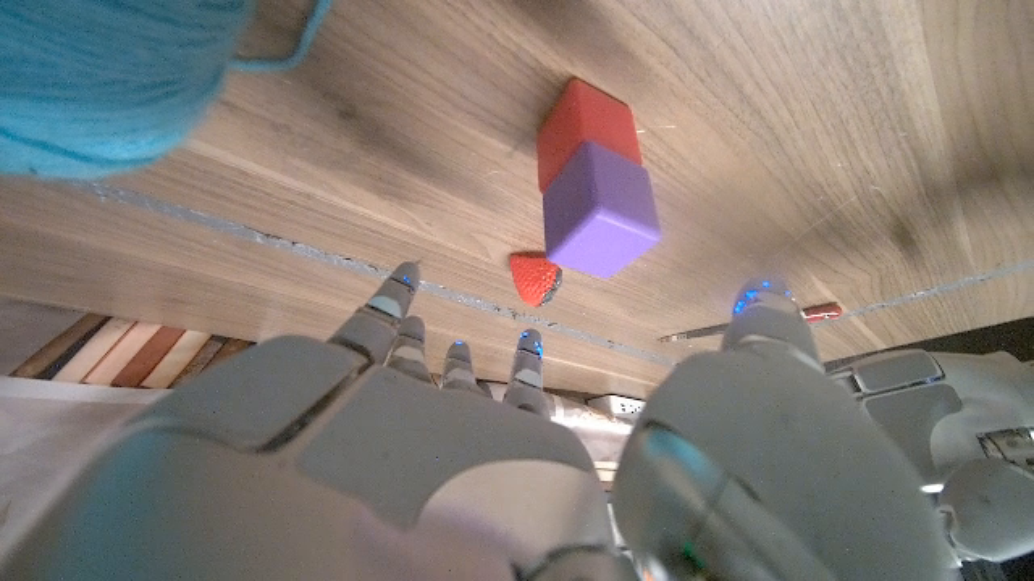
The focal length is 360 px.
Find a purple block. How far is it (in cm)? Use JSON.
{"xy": [598, 200], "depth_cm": 15.4}
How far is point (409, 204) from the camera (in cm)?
26.3
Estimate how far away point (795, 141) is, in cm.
22.5
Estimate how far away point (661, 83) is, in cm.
19.0
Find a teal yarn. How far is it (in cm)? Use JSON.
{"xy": [117, 63], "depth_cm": 9.2}
